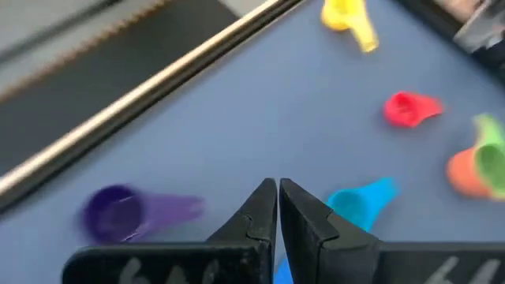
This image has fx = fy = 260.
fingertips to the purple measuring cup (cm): 29
